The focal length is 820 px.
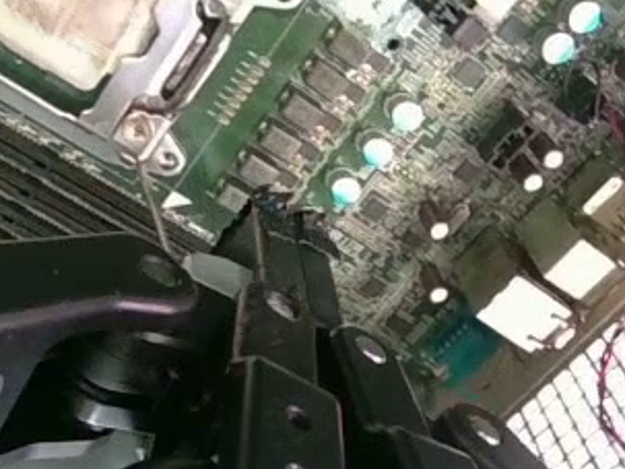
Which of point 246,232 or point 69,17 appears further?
point 69,17

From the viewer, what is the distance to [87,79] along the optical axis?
0.687 ft

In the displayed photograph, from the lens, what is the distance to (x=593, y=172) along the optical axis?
23.8cm

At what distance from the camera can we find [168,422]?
10.9cm

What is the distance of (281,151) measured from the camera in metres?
0.225

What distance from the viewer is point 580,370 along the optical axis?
22.7 centimetres

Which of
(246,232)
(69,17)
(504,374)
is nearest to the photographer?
(246,232)

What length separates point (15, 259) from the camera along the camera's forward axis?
0.094 m

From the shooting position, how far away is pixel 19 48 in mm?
203

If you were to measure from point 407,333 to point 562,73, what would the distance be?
9.0cm

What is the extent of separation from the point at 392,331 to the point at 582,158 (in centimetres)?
7.6

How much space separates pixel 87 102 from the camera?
8.43 inches

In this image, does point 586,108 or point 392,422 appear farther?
point 586,108

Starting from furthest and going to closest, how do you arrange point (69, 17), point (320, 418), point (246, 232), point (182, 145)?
point (182, 145) → point (69, 17) → point (246, 232) → point (320, 418)

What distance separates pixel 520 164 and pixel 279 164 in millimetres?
66

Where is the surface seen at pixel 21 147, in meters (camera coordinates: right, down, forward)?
(-0.081, -0.024, 0.223)

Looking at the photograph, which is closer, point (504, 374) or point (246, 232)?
point (246, 232)

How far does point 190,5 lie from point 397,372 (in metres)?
0.121

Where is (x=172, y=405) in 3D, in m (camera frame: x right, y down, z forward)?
(-0.019, 0.023, 0.109)

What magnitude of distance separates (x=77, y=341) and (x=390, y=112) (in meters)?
0.143

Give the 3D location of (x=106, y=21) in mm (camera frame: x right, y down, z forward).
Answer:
(-52, -53, 203)

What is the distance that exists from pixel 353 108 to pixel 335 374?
12.5cm

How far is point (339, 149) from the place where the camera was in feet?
0.768
